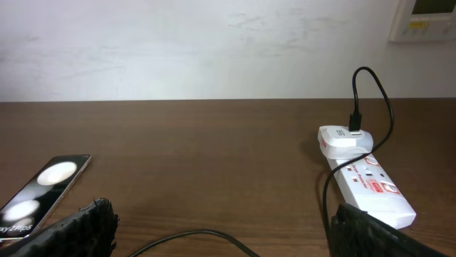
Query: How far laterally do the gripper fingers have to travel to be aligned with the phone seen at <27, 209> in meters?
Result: 0.272 to the left
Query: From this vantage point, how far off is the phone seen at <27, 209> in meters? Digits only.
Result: 0.312
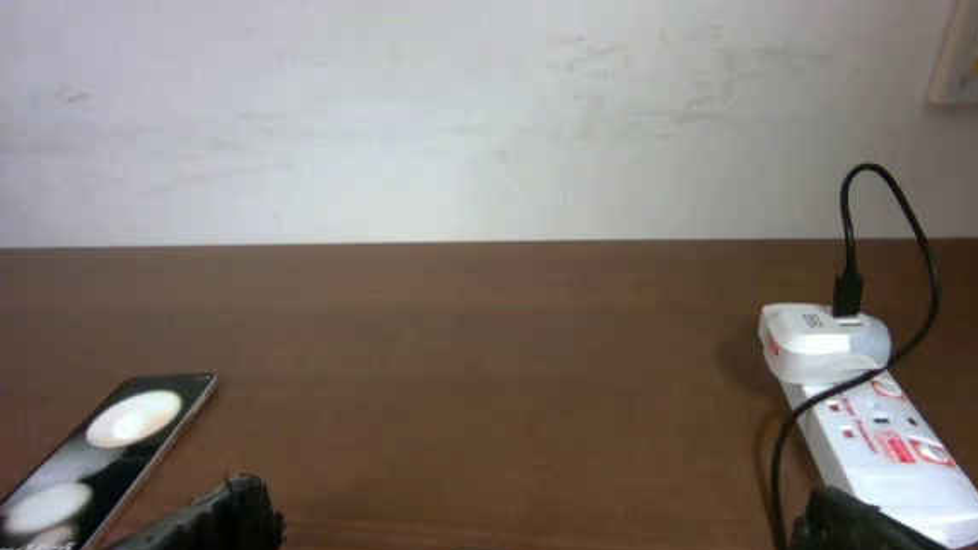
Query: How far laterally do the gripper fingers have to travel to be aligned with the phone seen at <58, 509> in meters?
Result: 0.273 to the left
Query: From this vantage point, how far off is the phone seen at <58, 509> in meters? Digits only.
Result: 0.309
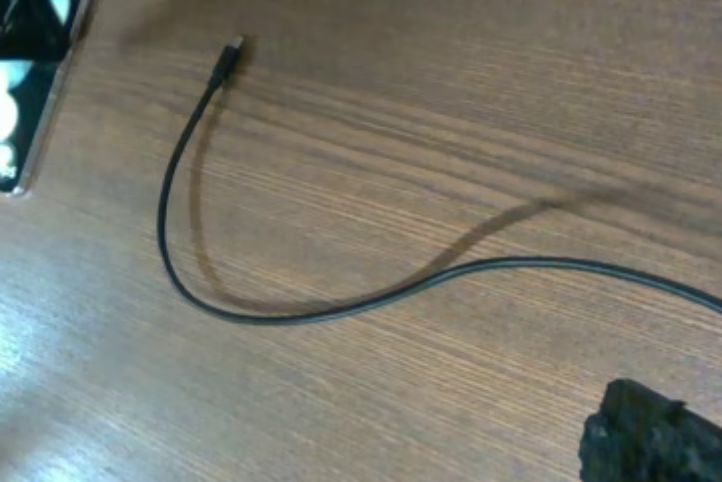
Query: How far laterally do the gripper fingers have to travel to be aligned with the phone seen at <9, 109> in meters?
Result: 0.184 to the left
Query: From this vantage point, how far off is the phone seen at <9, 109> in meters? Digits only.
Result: 0.418
